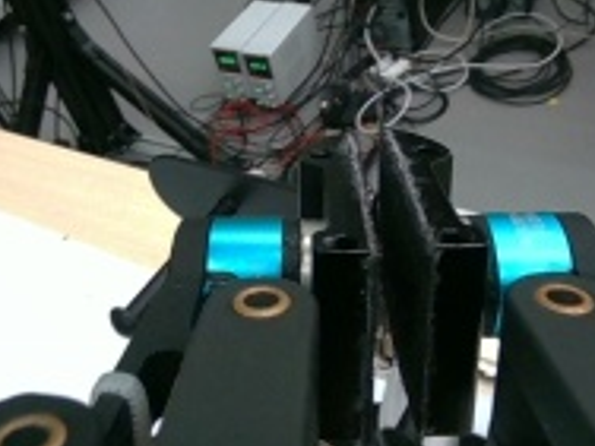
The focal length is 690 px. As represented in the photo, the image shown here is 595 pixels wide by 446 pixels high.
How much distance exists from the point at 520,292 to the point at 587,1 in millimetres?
1756

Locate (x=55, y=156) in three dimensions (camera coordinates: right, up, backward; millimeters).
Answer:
(-189, 53, -534)

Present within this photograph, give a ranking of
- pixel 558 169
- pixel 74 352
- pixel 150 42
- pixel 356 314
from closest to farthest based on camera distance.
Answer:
pixel 356 314, pixel 74 352, pixel 558 169, pixel 150 42

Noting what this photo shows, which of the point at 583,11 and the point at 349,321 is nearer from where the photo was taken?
the point at 349,321

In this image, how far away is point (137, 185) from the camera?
1.605 ft

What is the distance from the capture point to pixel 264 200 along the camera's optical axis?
145 mm

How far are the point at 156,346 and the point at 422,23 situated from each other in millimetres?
1612

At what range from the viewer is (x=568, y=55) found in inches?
58.58

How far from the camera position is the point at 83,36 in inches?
53.43

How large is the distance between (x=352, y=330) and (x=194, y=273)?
0.068 ft

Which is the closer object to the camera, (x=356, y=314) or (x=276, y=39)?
(x=356, y=314)

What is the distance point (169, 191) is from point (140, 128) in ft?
4.879

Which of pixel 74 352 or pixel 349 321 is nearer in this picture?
pixel 349 321

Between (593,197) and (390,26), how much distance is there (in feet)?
2.061

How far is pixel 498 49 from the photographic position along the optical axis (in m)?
1.533

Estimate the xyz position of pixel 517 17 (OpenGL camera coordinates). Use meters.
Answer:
(0.511, 0.478, -1.560)

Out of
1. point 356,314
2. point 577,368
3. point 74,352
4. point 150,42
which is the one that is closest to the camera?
point 577,368

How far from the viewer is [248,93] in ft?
5.149

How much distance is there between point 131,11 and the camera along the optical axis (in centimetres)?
206.4

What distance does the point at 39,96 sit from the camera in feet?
4.556

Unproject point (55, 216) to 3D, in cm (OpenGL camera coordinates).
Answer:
(-16.9, 0.5, -48.1)

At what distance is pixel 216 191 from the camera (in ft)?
0.520

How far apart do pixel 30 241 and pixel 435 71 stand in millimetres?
1218
